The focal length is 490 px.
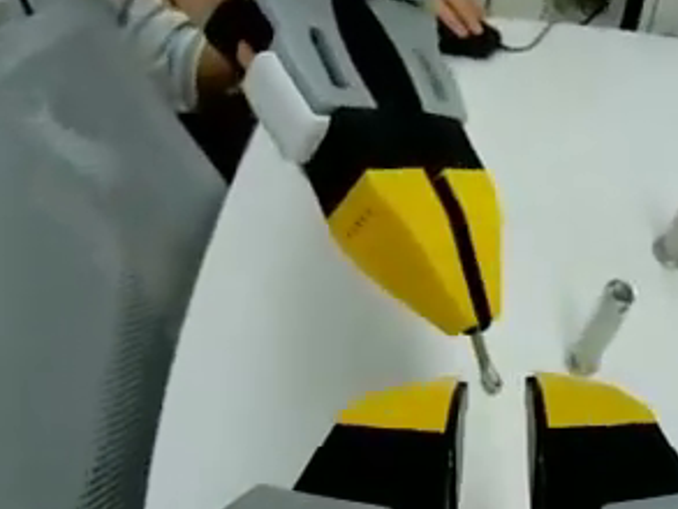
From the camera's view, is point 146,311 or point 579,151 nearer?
point 146,311

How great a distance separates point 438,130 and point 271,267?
15.4 cm

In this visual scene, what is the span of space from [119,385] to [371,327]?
14.7cm

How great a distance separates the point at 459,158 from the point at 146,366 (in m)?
0.21

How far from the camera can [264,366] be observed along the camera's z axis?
0.24 meters

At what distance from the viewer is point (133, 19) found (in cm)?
47.4

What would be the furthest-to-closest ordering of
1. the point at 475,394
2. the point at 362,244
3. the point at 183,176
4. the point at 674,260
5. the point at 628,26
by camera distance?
the point at 628,26
the point at 183,176
the point at 674,260
the point at 475,394
the point at 362,244

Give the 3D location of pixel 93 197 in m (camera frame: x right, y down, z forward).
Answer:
(-0.134, -0.023, 0.240)

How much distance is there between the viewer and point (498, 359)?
0.744 ft

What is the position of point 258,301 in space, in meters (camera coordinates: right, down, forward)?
(-0.044, 0.026, 0.263)

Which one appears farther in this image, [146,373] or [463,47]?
[463,47]

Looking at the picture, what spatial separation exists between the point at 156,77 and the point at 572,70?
0.43 meters

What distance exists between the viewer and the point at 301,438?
21.4cm

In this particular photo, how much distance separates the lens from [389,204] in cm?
12.0

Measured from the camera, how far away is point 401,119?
151 mm

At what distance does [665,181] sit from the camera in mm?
288

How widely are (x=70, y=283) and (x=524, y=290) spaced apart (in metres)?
0.24

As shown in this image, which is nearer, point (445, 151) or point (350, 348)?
point (445, 151)

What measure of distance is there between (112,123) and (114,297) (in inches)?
3.66

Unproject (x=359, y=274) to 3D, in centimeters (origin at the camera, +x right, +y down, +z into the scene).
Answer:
(1.1, 1.1, 26.9)

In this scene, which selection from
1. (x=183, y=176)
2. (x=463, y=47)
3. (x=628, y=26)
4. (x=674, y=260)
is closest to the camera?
(x=674, y=260)

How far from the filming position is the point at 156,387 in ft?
0.88

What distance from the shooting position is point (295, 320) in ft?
0.83
